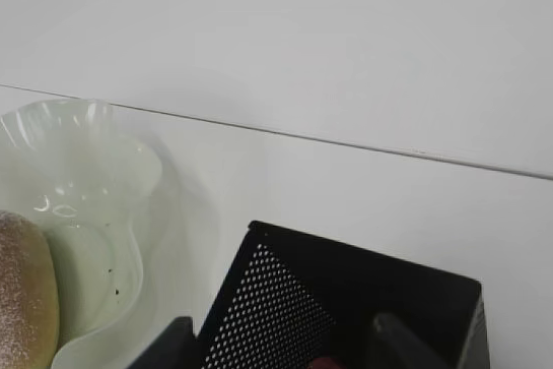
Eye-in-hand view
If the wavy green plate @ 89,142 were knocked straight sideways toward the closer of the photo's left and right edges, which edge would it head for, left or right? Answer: left
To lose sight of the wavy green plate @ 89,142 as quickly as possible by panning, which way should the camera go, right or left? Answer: right
